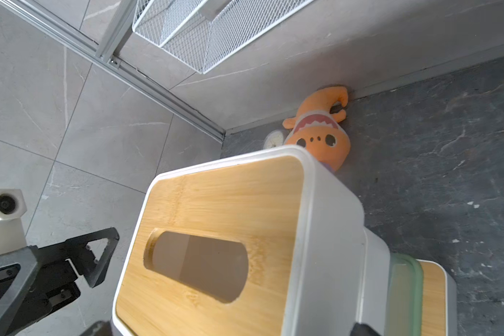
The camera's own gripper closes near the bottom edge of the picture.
From the end effector fingertips to the orange fish toy it is 42.2 cm.
